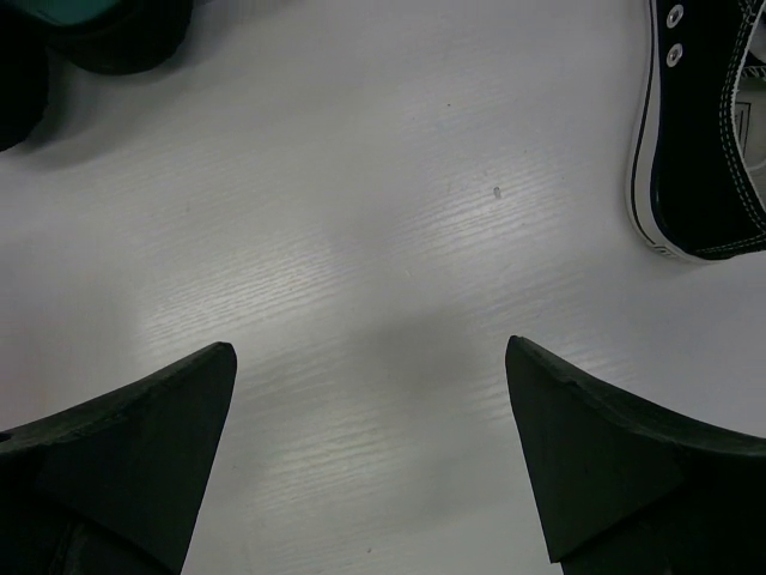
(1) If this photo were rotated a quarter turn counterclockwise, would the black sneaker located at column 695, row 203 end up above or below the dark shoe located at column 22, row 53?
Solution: Above
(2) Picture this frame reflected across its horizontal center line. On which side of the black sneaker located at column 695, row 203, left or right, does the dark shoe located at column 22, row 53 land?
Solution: Left
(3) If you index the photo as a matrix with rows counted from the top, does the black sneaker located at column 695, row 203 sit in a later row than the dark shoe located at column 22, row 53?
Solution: Yes
